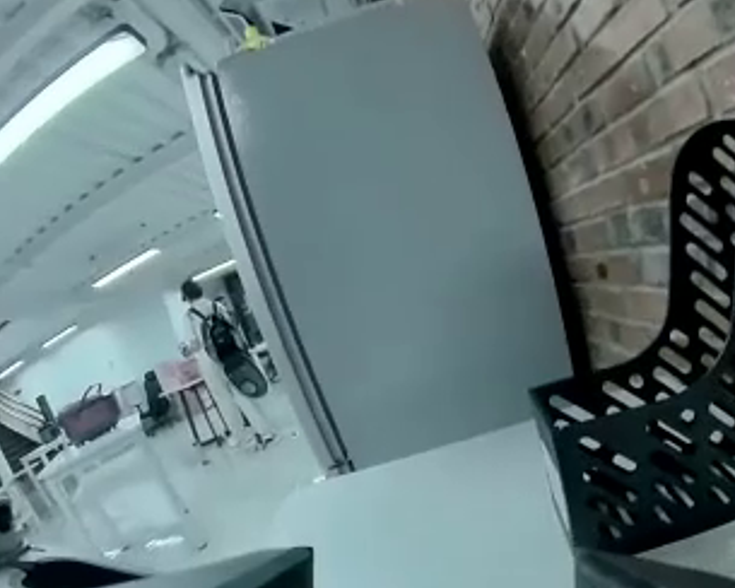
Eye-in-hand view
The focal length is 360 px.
Tell me by how much the spot at pixel (131, 367) is farther from the camera than the spot at pixel (213, 514). (Unit: centimetres) A rough figure will do. Don't use digits. two hundred seventeen centimetres
Tell me by how much the spot at pixel (196, 536) is farther from the camera than the spot at pixel (651, 418). (Unit: centimetres) A rough figure will do. Don't use digits. one hundred eighty-nine centimetres
Tell me by how much the spot at pixel (196, 104) is farther from the camera than the spot at pixel (637, 475). (Unit: centimetres) A rough figure will do. Don't use digits. forty-nine centimetres
